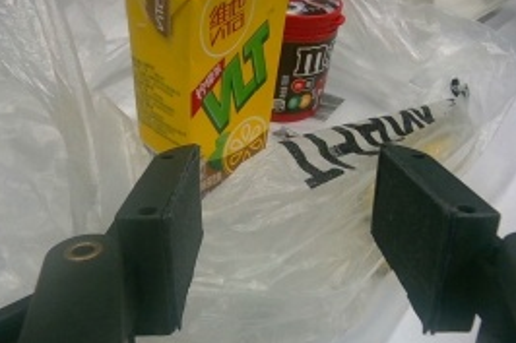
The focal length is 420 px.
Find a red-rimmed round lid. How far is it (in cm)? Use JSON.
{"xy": [315, 6], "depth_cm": 24.8}
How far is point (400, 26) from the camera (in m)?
0.303
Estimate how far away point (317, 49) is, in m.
0.253
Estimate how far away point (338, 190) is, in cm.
14.9
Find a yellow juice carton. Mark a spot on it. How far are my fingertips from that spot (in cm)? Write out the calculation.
Where the fingertips would meet: at (300, 214), depth ≈ 11.2 cm
Yellow juice carton: at (206, 2), depth ≈ 16.1 cm
Forward = object depth − fingertip depth = 16.1 − 11.2 = 4.9 cm
Right of the fingertips ≈ -3.1 cm
Down from the fingertips ≈ -7.8 cm
Distance = √(forward² + right² + down²) = √(4.9² + (-3.1)² + (-7.8)²) = 9.7 cm
